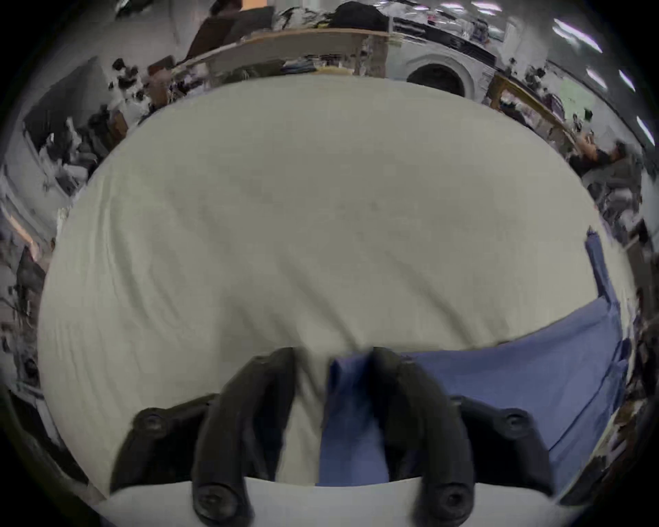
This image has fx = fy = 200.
So how far away from us is pixel 293,220 in this picture? Reply in plain English.
Answer: Approximately 0.152 metres.
Given pixel 316,229 and pixel 320,104, return the one farther from the camera. Reply in plain English.
Answer: Pixel 320,104, by depth.
What depth does the camera see pixel 381,175 at? Reply in plain English.
Answer: About 0.175 metres.
Could you check which is nearer to the camera, pixel 424,137 or pixel 311,91? Reply in plain English.
Answer: Pixel 424,137 is closer to the camera.
Where along the depth axis is pixel 260,172, counting from the camera? Reply in plain English.
Answer: Depth: 0.177 metres.
